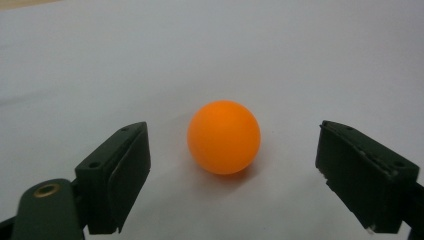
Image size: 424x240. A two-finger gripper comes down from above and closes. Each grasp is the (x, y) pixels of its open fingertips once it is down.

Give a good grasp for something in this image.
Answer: [[170, 137], [271, 162]]

